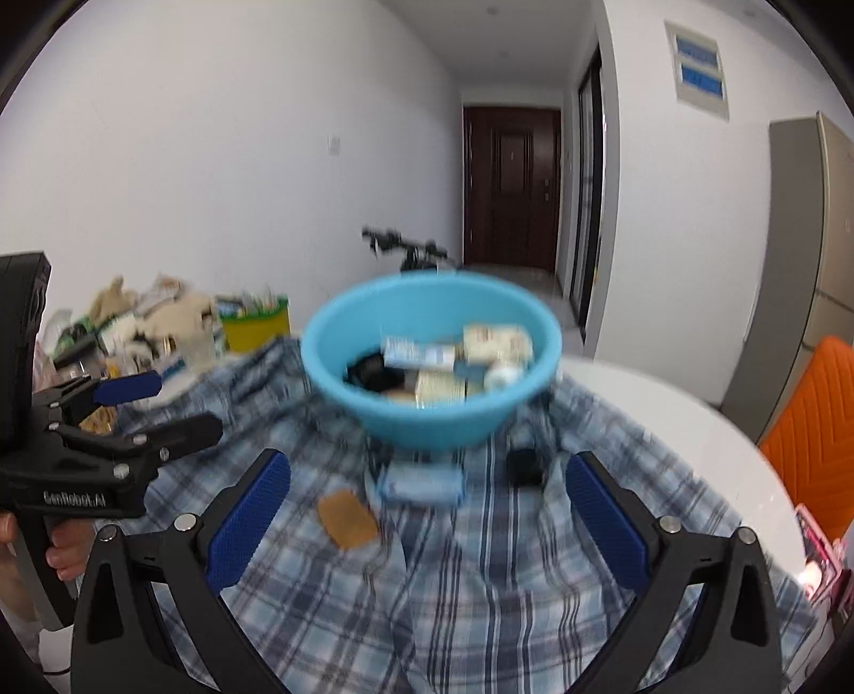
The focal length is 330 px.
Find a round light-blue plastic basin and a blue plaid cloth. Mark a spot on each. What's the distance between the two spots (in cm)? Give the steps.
Round light-blue plastic basin: at (422, 307), depth ≈ 50.6 cm
Blue plaid cloth: at (496, 593), depth ≈ 20.0 cm
Gap in the image plane ≈ 26.7 cm
Depth gap = 50.6 − 20.0 = 30.6 cm
Distance = √(gap in the image plane² + depth gap²) = √(26.7² + 30.6²) = 40.6 cm
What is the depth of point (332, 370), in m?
0.393
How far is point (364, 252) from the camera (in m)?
1.688
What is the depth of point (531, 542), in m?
0.240
